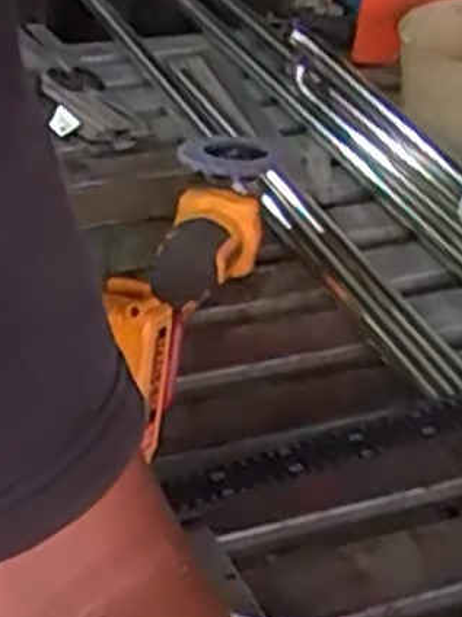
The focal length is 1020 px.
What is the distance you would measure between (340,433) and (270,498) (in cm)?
8.0

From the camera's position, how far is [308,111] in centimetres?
115.6

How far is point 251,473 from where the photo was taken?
67.2 centimetres

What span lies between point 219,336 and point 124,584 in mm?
531

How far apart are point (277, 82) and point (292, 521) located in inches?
27.15

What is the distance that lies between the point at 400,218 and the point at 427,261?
65mm

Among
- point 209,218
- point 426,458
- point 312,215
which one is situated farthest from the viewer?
point 312,215

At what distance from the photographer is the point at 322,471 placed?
2.202ft

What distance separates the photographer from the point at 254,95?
4.000ft

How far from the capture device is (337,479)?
666mm

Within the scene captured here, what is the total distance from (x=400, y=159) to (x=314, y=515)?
480mm

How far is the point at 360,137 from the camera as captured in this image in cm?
108.3

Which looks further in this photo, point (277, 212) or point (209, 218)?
point (277, 212)

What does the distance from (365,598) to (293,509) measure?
6.8cm

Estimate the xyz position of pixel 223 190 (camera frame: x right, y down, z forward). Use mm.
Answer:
(-7, -101, 875)

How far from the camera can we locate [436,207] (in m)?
0.961

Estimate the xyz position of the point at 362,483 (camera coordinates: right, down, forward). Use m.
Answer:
(0.082, 0.111, 0.663)

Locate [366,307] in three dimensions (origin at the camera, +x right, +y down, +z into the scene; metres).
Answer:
(0.108, -0.001, 0.846)

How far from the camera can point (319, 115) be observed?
3.727 feet

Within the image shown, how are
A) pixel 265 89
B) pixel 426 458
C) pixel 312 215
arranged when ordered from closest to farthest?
1. pixel 426 458
2. pixel 312 215
3. pixel 265 89

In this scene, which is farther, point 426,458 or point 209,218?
point 209,218

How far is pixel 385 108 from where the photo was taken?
1068 mm
